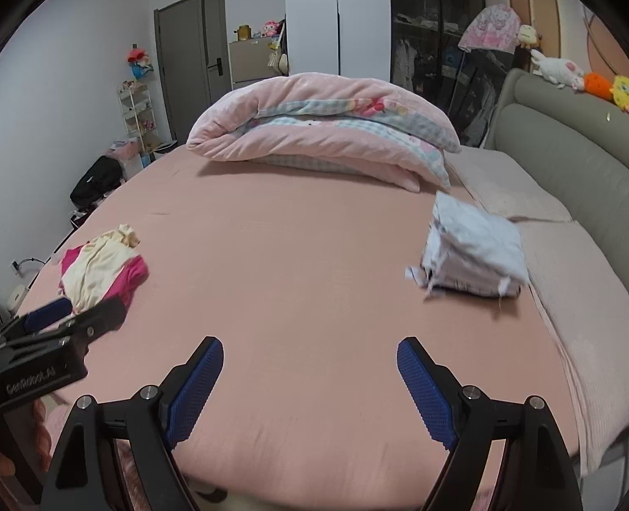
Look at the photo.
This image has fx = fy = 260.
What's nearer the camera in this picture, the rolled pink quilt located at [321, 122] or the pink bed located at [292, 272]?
The pink bed
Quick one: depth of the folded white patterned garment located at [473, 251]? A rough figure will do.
0.37 m
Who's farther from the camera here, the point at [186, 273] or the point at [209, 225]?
The point at [209, 225]
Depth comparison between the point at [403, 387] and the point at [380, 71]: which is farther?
The point at [380, 71]
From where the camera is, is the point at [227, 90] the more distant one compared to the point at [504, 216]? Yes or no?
Yes
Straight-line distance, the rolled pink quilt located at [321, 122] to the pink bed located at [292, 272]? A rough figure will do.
0.51 m
